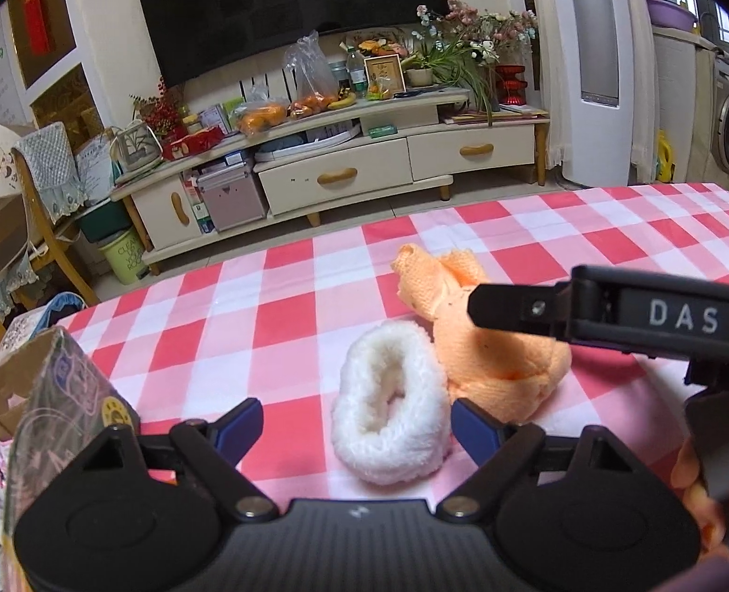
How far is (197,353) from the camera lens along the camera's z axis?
259 mm

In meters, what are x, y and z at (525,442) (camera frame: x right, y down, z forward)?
(0.041, 0.036, 0.077)

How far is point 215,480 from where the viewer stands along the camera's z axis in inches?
2.49

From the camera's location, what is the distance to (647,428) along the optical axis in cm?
14.0

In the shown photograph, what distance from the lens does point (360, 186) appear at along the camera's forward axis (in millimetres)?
1192

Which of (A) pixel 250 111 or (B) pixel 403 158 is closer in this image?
(A) pixel 250 111

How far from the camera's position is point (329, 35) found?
107.5 cm

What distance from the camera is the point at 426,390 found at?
146 mm

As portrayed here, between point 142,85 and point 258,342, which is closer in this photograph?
point 258,342

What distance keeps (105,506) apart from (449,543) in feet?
0.21

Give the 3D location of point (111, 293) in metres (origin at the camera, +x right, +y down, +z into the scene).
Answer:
(-1.143, -0.032, 1.292)

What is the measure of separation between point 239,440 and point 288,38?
1402 millimetres

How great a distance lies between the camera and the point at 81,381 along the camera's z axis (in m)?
0.15

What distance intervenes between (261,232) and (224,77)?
676 millimetres

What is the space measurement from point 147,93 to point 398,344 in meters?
1.56

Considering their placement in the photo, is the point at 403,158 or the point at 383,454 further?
the point at 403,158

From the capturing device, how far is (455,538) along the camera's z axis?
0.05 metres

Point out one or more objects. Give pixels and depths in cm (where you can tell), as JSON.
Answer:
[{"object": "cardboard box", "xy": [55, 396]}, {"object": "white fluffy ring", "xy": [390, 404]}, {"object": "checked tablecloth", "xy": [248, 316], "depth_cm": 28.4}]
